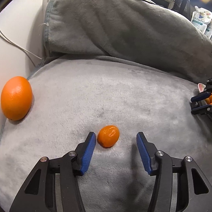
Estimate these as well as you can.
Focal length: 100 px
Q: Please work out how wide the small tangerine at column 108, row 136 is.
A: 3.0 cm
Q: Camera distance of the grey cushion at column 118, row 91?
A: 17.8 cm
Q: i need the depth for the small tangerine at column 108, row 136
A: 11.1 cm
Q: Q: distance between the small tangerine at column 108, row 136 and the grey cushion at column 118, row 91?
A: 9.2 cm
